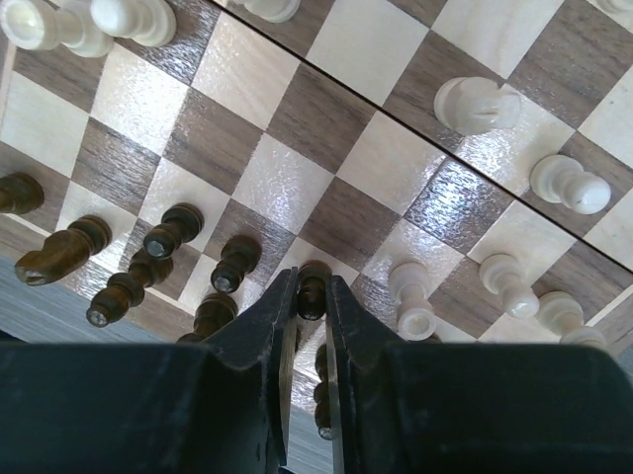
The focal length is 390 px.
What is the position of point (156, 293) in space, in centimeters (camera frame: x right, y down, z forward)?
(-7.4, 2.6, 17.7)

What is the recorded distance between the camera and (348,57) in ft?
0.42

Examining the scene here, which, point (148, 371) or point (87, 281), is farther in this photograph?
point (87, 281)

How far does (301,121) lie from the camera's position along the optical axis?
0.14 m

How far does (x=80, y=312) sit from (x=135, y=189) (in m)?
0.11

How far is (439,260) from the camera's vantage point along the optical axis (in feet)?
0.51

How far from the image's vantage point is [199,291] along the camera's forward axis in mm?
174

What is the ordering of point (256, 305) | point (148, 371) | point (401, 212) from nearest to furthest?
point (148, 371) < point (256, 305) < point (401, 212)

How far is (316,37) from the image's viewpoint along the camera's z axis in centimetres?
12.7

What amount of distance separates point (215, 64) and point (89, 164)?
67 mm

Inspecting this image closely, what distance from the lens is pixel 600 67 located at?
0.12 metres

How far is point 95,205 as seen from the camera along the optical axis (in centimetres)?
16.1

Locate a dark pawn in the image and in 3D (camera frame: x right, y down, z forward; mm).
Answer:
(315,284), at (-1, 17, 139)

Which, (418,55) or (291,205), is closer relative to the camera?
(418,55)

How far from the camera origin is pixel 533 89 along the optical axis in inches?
5.00

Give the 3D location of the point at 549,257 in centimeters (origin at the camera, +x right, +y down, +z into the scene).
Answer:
(9.0, 0.8, 15.0)

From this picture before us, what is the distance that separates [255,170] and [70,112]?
0.07 m

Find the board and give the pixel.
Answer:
(288, 182)

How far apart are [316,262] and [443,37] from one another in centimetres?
9.3
